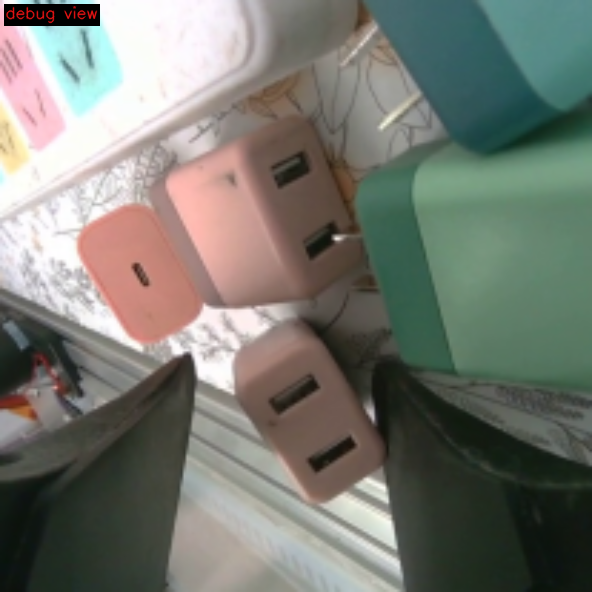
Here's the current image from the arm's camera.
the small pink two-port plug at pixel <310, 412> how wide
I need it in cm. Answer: 2.7 centimetres.
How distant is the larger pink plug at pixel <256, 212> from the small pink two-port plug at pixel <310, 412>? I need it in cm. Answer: 5.3 centimetres.
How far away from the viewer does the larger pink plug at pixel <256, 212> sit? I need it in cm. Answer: 11.0 centimetres.
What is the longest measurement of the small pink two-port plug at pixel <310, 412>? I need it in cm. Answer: 4.8 centimetres.
